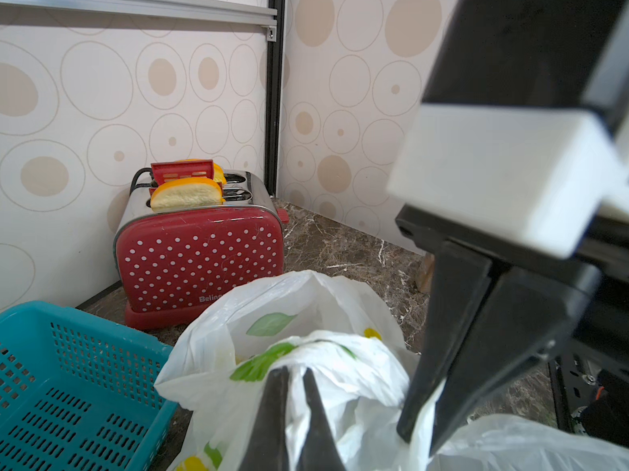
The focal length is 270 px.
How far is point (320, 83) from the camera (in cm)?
69.6
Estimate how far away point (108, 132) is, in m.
0.46
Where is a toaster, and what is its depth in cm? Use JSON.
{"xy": [186, 254], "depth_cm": 39.0}
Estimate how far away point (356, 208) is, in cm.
78.1
